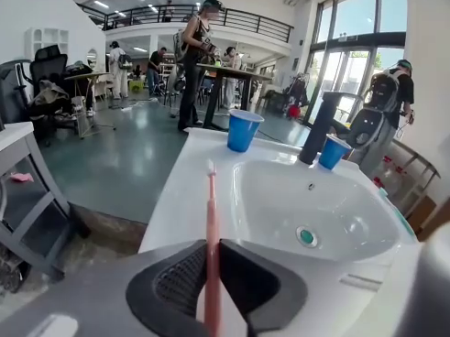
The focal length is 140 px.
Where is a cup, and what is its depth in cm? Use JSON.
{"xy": [244, 123], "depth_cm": 24.9}
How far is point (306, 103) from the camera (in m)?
3.468
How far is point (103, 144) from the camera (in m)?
1.155
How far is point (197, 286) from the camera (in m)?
0.086
